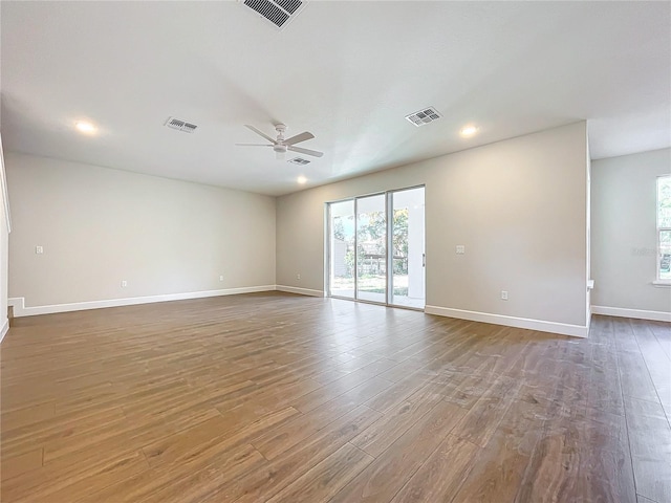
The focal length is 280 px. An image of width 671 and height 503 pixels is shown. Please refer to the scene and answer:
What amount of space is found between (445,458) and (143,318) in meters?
5.22

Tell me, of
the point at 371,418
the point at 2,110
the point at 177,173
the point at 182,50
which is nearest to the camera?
the point at 371,418

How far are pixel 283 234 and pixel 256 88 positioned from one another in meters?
5.81

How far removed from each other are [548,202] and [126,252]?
7966 millimetres

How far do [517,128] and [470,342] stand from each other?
3.09m

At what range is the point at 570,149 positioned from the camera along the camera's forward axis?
3.93 metres

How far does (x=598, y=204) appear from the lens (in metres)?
5.34

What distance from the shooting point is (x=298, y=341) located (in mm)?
3725

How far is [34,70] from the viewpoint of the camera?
2.74 m

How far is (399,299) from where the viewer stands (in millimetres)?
6137

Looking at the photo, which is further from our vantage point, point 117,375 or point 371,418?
point 117,375

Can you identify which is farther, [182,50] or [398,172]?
[398,172]

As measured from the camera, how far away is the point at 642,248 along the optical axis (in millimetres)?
4945

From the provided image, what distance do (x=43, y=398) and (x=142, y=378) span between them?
0.64m

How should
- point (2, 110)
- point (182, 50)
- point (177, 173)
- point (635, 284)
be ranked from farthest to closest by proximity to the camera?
point (177, 173), point (635, 284), point (2, 110), point (182, 50)

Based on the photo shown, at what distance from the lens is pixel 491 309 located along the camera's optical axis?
4645mm

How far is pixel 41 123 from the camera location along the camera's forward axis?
12.7 ft

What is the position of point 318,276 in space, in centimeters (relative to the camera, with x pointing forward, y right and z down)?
(766, -47, 67)

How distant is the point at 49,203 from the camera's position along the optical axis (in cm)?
534

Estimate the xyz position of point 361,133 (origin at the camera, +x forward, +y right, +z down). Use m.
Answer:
(4.23, 0.38, -1.76)

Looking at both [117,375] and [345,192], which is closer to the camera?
[117,375]

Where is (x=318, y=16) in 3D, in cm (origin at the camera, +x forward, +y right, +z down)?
(214, -13, -178)

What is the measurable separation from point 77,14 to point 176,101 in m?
1.20
